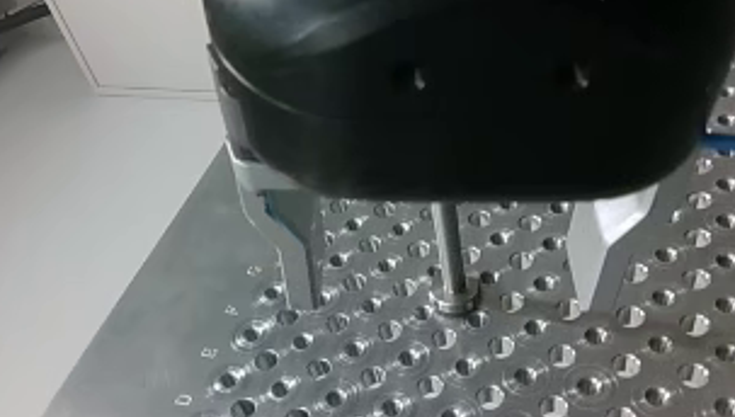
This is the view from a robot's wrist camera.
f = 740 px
Looking through the camera, the point at (93, 190) is about 153cm away.
distance from the point at (551, 393) to the slim metal post at (447, 233) is roughly 6cm
The depth of the point at (585, 398) is 23cm.
The slim metal post at (447, 233) is at a depth of 24cm.
The estimated depth of the point at (23, 47) from the camera is 201cm.
Comparing the point at (488, 212) with the point at (566, 367), the object at greater depth is the point at (488, 212).
A straight line from the point at (93, 190) to the point at (488, 212) would be 137cm long.
